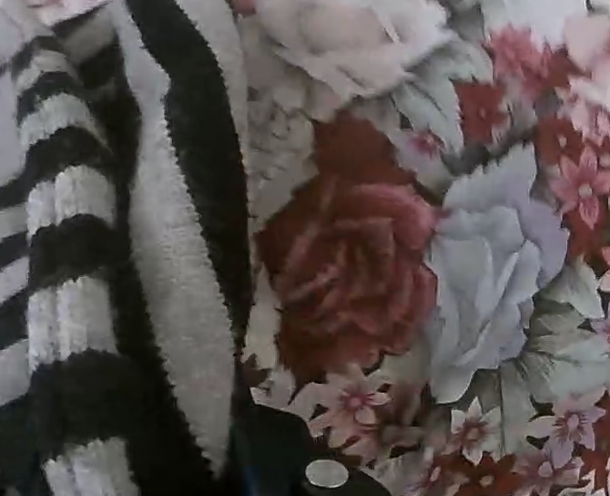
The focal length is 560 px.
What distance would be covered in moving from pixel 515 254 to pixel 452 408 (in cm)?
4.5

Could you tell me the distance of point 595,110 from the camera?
159mm

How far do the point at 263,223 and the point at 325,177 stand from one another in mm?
24

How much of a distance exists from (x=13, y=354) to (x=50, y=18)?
14.8cm

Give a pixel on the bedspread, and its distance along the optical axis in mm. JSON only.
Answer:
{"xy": [597, 151], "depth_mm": 153}

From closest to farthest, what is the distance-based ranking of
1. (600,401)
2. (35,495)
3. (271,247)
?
(35,495) < (600,401) < (271,247)

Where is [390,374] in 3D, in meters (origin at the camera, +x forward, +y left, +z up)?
(0.158, -0.026, -0.036)

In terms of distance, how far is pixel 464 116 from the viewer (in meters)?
0.173

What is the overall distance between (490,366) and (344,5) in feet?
0.407

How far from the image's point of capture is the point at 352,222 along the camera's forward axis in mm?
169

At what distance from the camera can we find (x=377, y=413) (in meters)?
0.157

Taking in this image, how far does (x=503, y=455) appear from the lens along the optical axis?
0.146 meters

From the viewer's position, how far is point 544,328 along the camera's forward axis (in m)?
0.150

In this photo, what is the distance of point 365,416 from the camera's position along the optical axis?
0.516 ft

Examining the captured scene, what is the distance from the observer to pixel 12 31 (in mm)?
206

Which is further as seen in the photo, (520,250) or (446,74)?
(446,74)

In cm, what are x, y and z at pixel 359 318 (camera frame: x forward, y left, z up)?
(16.3, -1.6, -2.0)

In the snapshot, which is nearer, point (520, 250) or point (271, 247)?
point (520, 250)
